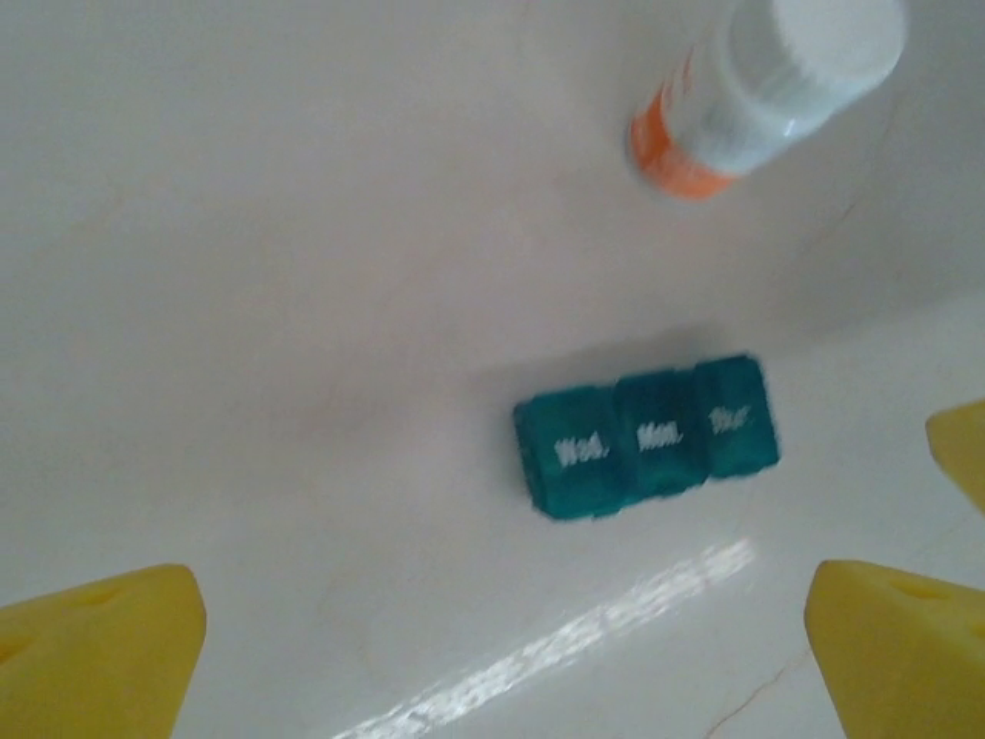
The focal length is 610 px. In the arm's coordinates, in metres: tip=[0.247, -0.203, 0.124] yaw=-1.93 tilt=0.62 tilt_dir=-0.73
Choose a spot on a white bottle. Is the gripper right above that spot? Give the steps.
White bottle: pixel (762, 93)
Spot straight below the gripper: (421, 516)
Offset right in the image: about 0.084 m
Offset up in the image: about 0.116 m
Image right, in the arm's axes = (cos(yaw), sin(yaw)) = (cos(-1.93), sin(-1.93)) = (-0.352, -0.936)
Image up, in the arm's axes = (-sin(yaw), cos(yaw)) = (0.936, -0.352)
Move = offset right * image right + offset up * image up = 0.084 * (-0.352, -0.936) + 0.116 * (0.936, -0.352) = (0.079, -0.119) m
Goal = tip + move = (0.247, -0.203) + (0.079, -0.119) = (0.326, -0.322) m
Length of the move = sqrt(0.079^2 + (-0.119)^2) = 0.143 m
Lined up (within 0.02 m)? 0.143 >= 0.02, so no
